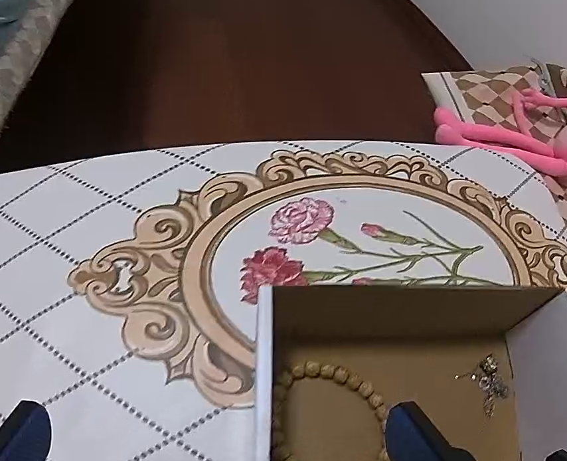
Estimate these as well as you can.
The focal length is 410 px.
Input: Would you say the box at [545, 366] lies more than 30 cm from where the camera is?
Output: nope
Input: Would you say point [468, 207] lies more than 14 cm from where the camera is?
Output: yep
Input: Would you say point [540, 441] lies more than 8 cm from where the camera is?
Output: yep
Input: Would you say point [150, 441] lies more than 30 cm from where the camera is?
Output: nope
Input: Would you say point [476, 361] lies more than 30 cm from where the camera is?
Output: nope
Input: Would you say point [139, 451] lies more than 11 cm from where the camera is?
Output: yep
